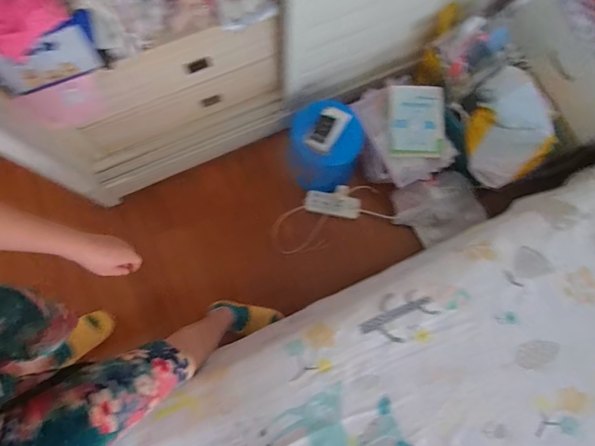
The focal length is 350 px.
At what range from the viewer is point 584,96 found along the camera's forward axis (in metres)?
1.007

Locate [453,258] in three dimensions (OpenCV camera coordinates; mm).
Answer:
(380, 85, 840)

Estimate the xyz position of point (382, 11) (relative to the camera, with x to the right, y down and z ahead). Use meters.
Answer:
(0.245, -0.607, 0.993)

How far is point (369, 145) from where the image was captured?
1.180 meters

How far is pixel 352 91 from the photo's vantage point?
1.325 m

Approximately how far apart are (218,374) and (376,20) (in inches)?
41.26

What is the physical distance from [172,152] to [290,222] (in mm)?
493

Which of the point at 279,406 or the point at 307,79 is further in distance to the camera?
the point at 307,79

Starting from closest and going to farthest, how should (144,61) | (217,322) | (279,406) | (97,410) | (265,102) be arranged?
1. (97,410)
2. (279,406)
3. (144,61)
4. (217,322)
5. (265,102)

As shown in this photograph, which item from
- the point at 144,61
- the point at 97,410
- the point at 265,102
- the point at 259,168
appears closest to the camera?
the point at 97,410

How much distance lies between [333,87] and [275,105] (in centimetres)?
21.8

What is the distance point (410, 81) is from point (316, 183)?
479 mm

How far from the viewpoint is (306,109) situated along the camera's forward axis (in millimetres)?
1184

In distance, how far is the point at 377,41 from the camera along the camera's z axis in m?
1.108

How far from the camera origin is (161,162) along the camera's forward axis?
3.981 ft

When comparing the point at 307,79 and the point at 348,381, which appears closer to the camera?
the point at 348,381

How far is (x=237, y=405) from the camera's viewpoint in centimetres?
75.3

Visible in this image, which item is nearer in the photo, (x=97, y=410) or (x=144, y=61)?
(x=97, y=410)

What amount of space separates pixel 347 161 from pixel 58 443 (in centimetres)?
103.8

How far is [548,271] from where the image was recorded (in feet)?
2.734

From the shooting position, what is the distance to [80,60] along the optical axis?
31.41 inches

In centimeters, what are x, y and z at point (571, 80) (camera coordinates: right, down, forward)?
(81.1, -42.2, 102.7)

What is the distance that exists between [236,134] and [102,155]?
0.447 m
